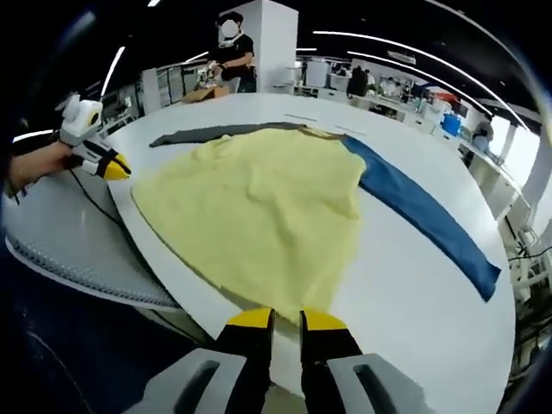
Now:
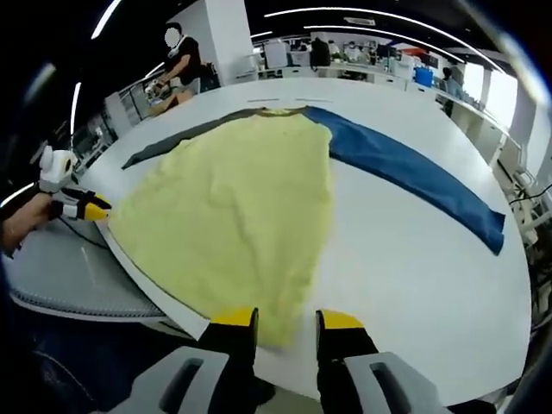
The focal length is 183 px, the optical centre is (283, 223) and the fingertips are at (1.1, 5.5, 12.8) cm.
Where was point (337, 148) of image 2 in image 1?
[367, 179]
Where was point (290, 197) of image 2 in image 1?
[323, 214]
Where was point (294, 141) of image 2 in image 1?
[330, 164]
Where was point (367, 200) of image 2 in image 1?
[386, 232]
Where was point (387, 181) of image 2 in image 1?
[403, 218]
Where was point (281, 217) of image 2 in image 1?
[314, 230]
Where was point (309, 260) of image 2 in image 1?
[333, 274]
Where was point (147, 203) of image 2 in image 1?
[179, 184]
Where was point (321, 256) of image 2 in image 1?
[344, 272]
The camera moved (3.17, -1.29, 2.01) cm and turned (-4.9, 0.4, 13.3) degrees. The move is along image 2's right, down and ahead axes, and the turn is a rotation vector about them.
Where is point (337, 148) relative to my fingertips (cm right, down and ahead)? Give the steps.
Same point in image 1: (367, 179)
Lens distortion: too large to triangulate
Estimated depth ≈ 23.9 cm
Right of the camera ≈ 7.8 cm
Down from the camera ≈ -10.8 cm
From the fingertips = (right, down, depth) - fingertips = (7.8, -10.8, 23.9) - (1.1, 5.5, 12.8) = (6.7, -16.3, 11.1) cm
Between the fingers? no
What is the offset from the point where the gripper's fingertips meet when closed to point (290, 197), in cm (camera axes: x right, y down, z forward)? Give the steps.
Same point in image 1: (323, 214)
Lens distortion: small
Without the rotation = (323, 214) rotated by (4.9, -0.4, -13.3) degrees = (317, 189)
Disparity in x = 317 - 290 = 27 px
Pixels from centre = 317 - 283 = 34 px
Depth = (focal length * move right - pixels from centre * move ahead) / disparity = (183 * 3.17 - 34 * 2.01) / 27 = (580.11 - 68.34) / 27 = 511.77 / 27 = 19.0 cm
Right of the camera = (x - centre x) * depth / focal length = (290 - 283) * 19.0 / 183 = 0.7 cm
Down from the camera = (y - centre y) * depth / focal length = (197 - 223) * 19.0 / 183 = -2.7 cm
From the fingertips = (right, down, depth) - fingertips = (0.7, -2.7, 19.0) - (1.1, 5.5, 12.8) = (-0.4, -8.2, 6.2) cm
Between the fingers? no
